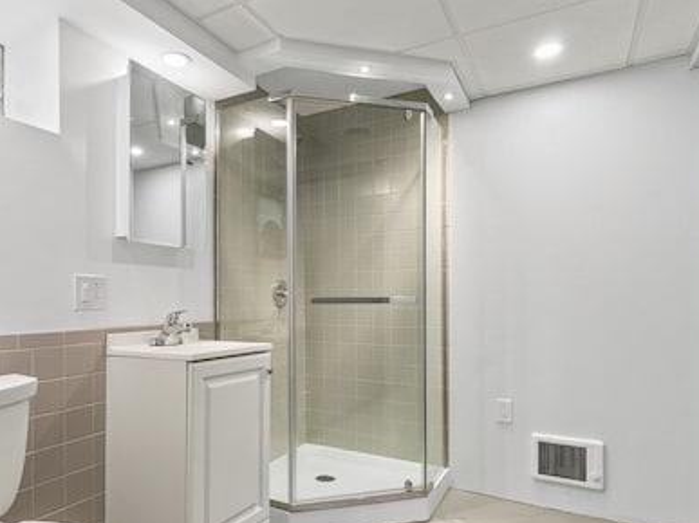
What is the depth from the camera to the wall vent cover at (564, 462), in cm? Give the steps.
Opposite edges: (532, 458), (604, 466)
True size across the line of sight ≈ 35.6 cm
Size in the image = √((604 − 532)² + (466 − 458)²) = 72 px
Focal length ≈ 480 px
Depth = focal length × true size ÷ size in the image = 480 × 35.6 ÷ 72 = 237.3 cm
